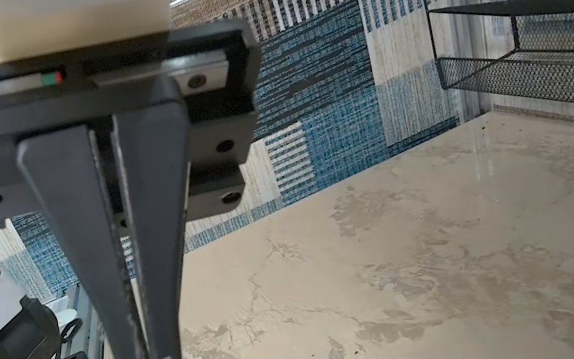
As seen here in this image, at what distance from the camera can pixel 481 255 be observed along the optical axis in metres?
0.509

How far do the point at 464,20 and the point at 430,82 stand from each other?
9.9 centimetres

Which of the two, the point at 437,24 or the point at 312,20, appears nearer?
the point at 312,20

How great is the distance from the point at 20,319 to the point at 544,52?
2.517 ft

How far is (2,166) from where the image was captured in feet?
0.324

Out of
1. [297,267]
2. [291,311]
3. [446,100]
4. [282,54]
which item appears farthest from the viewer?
[446,100]

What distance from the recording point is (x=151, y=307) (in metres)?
0.094

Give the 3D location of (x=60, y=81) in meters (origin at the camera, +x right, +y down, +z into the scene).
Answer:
(-0.061, -0.026, 0.104)

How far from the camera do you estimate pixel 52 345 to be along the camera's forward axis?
1.251ft

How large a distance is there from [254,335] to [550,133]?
0.493 metres

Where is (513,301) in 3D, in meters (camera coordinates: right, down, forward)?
(0.192, 0.105, 0.443)

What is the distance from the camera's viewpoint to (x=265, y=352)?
0.447 m

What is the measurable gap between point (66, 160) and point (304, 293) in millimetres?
451

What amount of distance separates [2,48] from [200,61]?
0.185 ft

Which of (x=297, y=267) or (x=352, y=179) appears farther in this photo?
(x=352, y=179)

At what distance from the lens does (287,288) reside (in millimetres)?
536

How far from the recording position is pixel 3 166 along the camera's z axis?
3.89 inches

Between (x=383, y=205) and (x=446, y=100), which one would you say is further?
(x=446, y=100)

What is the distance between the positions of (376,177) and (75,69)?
65.3 centimetres

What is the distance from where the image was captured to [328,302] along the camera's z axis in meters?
0.494

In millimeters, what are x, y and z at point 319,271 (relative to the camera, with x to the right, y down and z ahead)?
(35, 109, 552)

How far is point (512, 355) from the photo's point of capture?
0.393 meters

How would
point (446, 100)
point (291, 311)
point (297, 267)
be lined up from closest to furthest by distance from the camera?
point (291, 311), point (297, 267), point (446, 100)
